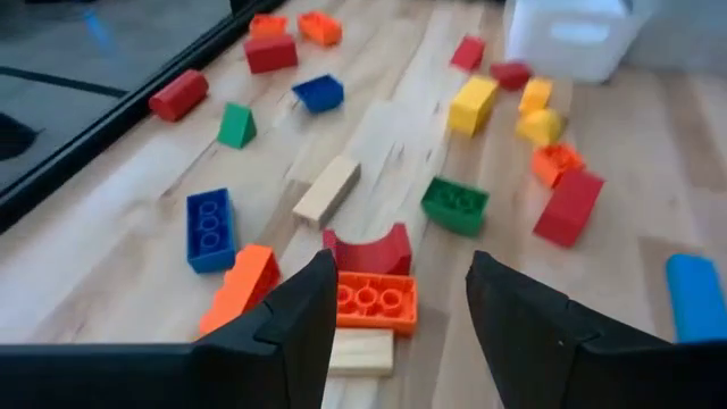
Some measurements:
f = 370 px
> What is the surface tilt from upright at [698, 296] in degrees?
85
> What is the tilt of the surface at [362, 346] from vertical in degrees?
87
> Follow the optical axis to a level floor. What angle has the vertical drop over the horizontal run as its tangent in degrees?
49
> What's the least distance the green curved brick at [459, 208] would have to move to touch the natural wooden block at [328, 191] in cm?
6
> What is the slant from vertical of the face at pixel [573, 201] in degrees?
89
